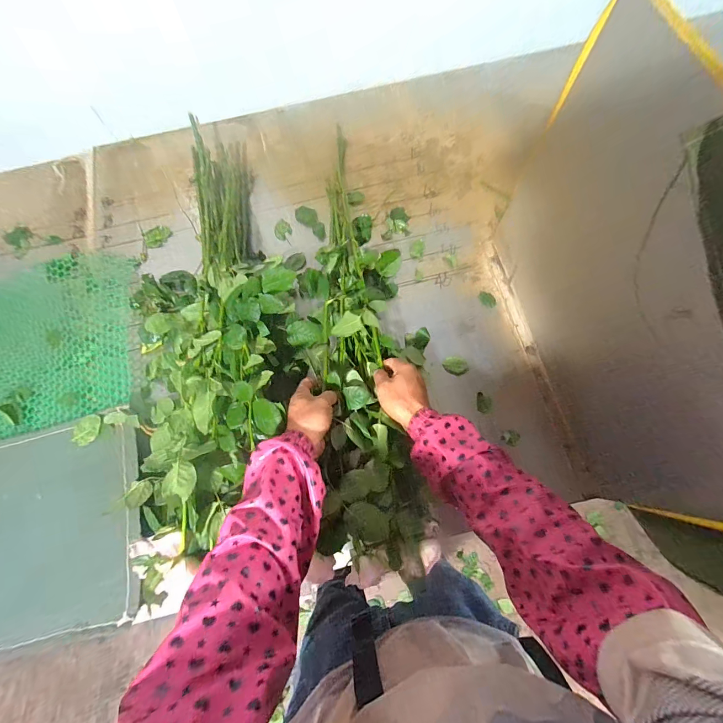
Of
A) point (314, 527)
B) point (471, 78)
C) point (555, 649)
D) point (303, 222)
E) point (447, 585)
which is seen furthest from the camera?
point (471, 78)

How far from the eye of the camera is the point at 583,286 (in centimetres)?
50.8

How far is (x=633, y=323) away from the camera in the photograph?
1.522 feet

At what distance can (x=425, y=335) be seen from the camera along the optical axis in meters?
0.629

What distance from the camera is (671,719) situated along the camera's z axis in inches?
8.11

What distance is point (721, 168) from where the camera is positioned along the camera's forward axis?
25.9 centimetres

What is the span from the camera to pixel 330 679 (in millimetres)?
469

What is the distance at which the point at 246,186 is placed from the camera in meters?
0.740

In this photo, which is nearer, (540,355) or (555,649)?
(555,649)

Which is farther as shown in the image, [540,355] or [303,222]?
[303,222]

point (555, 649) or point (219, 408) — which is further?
point (219, 408)

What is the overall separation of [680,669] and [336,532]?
33.4 centimetres

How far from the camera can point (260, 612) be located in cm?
30.4

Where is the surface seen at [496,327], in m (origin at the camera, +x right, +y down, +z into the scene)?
(0.254, -0.065, 0.640)

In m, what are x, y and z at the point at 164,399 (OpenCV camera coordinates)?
(-0.360, 0.069, 0.623)

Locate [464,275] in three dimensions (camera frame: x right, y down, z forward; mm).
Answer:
(202, -167, 666)

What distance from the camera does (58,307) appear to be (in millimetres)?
658

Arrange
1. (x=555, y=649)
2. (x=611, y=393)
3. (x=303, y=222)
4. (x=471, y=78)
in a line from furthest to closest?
(x=471, y=78), (x=303, y=222), (x=611, y=393), (x=555, y=649)

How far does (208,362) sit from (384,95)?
74.3 centimetres

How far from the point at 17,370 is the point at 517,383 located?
931 mm

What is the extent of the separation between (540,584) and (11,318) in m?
0.963

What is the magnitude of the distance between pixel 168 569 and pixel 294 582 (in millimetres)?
218

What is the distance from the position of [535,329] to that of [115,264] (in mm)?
817
